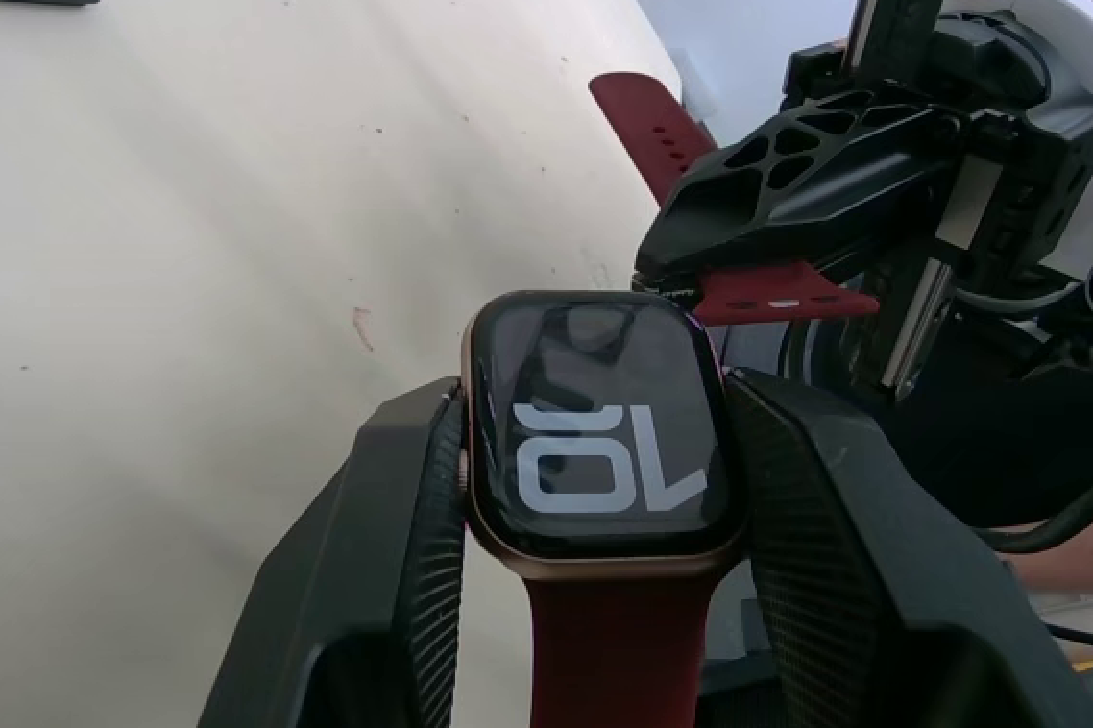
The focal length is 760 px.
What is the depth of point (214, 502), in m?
0.116
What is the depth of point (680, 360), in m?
0.101
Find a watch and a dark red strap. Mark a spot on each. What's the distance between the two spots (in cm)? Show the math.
Watch: pixel (604, 483), depth ≈ 8.8 cm
Dark red strap: pixel (615, 646), depth ≈ 8.8 cm
Gap across the image ≈ 1.9 cm
Depth gap = 8.8 - 8.8 = 0.0 cm
Straight-line distance = sqrt(gap across the image^2 + depth gap^2) = sqrt(1.9^2 + 0.0^2) = 1.9 cm
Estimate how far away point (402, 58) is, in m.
0.239
